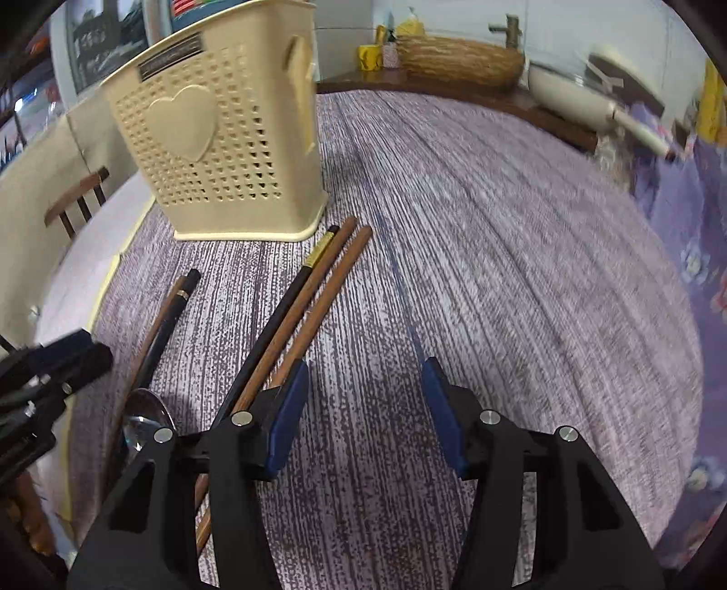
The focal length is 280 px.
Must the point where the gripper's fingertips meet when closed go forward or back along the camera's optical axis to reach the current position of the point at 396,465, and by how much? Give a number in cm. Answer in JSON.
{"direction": "back", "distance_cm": 2.8}

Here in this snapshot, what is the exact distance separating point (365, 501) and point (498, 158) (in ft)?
1.089

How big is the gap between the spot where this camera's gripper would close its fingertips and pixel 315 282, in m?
0.059

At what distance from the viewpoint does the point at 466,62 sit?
0.467 m

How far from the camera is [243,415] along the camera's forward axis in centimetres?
7.5

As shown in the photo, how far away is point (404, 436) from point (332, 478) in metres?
0.036

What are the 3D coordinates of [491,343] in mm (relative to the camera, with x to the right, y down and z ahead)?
(66, 26, 134)

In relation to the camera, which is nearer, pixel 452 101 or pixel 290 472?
pixel 290 472

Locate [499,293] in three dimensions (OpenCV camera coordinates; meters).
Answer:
(0.080, 0.000, 0.153)

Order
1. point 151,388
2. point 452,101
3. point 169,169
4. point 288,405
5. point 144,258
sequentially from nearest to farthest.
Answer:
point 288,405 → point 151,388 → point 169,169 → point 144,258 → point 452,101

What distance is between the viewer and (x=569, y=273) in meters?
0.160

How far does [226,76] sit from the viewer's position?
0.094 metres

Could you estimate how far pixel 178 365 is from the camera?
0.130m

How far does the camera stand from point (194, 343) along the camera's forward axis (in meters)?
0.139

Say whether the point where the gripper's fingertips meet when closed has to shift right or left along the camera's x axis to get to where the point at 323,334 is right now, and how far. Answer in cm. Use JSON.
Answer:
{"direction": "left", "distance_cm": 2.2}

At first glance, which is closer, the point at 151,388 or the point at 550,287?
the point at 151,388

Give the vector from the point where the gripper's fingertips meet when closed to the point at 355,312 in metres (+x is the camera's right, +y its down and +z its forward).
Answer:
(-0.006, -0.026, 0.020)

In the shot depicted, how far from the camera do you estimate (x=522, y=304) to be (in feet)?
0.483

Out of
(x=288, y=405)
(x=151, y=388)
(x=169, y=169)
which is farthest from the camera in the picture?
(x=169, y=169)

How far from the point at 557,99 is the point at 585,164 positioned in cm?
31.1

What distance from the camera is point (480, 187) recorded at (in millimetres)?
224

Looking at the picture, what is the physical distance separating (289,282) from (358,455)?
10.5 cm

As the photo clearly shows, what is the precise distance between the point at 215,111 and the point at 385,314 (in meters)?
0.145

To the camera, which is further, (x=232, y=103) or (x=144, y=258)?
(x=144, y=258)

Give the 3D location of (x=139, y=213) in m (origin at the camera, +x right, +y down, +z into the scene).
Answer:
(-0.261, -0.092, 0.237)

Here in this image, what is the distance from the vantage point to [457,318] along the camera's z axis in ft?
0.474

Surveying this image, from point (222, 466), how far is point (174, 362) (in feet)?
0.351
